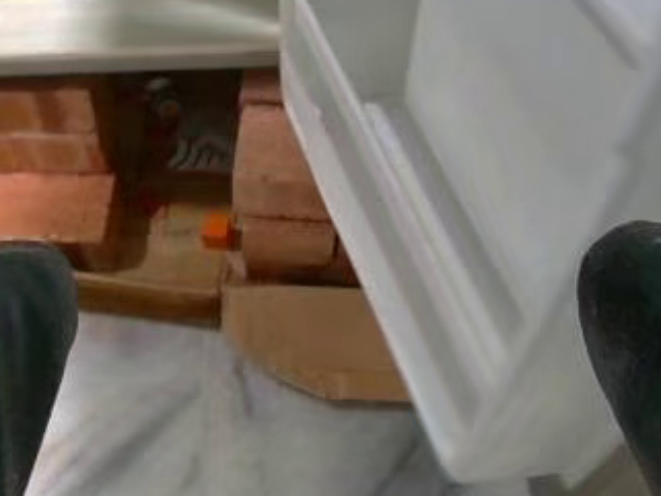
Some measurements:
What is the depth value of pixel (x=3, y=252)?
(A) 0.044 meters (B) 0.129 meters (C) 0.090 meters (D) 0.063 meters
(C)
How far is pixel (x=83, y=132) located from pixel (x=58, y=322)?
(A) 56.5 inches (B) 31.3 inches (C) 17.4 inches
(B)
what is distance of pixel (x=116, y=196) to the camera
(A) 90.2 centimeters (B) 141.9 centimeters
(A)
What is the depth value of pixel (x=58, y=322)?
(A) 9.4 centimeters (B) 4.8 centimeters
(A)
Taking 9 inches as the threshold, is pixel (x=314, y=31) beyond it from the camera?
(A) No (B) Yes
(B)
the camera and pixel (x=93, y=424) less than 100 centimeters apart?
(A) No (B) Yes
(B)
